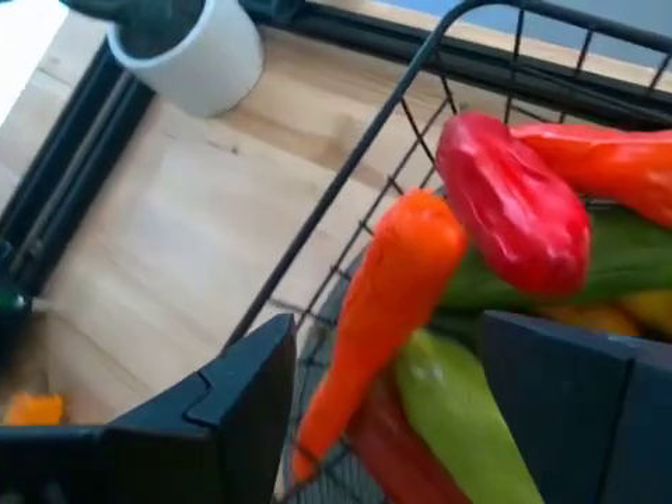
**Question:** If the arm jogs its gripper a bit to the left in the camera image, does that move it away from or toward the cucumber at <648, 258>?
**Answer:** away from

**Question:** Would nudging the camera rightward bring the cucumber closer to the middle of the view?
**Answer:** yes

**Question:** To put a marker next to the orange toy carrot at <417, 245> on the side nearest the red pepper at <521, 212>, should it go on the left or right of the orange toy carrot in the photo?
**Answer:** right

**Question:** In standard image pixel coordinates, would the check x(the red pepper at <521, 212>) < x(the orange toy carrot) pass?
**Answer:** no

